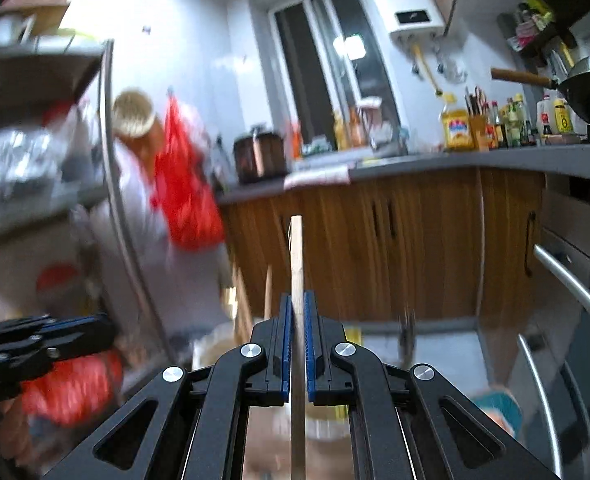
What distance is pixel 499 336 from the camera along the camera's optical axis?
57.8cm

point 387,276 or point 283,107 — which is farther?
point 283,107

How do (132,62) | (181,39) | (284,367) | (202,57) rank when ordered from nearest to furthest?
1. (284,367)
2. (132,62)
3. (181,39)
4. (202,57)

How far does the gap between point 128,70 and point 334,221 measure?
1.144m

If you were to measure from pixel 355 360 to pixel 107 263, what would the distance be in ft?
2.953

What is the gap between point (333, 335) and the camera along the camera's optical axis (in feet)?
0.301

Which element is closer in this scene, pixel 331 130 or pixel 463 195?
pixel 463 195

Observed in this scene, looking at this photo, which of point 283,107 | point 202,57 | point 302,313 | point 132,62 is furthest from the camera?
point 283,107

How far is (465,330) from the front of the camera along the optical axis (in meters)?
0.916

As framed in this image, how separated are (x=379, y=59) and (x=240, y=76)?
37.23 inches

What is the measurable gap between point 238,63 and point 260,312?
1612 mm

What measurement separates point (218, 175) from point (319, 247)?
2.067 feet

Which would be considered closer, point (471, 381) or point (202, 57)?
point (471, 381)

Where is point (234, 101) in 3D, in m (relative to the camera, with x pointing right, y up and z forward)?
(-0.395, 0.889, 1.430)

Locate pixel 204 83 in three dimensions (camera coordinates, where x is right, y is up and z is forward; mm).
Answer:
(-523, 889, 1186)

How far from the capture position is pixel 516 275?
0.476 m

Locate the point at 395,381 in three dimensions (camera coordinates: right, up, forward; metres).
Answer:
(0.033, -0.047, 0.070)

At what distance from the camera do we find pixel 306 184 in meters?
1.020

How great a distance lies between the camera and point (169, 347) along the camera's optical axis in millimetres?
536

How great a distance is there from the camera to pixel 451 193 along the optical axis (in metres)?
0.803

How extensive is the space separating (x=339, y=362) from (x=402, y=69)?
1625mm

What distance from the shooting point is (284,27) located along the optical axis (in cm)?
144.8

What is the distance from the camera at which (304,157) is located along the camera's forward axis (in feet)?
5.194
